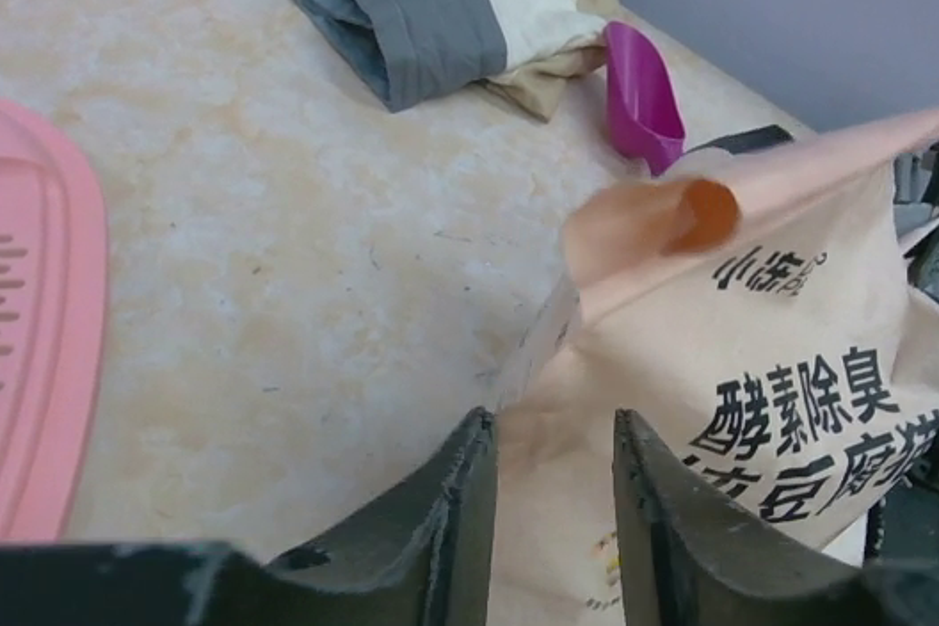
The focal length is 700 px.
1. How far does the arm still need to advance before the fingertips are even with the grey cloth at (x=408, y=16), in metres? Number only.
0.372
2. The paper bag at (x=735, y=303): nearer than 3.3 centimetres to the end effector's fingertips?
No
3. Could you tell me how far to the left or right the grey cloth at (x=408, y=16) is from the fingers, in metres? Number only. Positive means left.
+0.100
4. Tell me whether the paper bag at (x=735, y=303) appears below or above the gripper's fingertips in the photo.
Above
